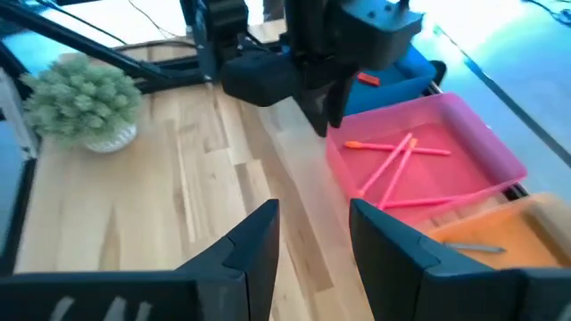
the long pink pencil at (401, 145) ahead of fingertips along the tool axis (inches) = 15
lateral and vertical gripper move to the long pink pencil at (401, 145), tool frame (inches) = right 7 and down 4
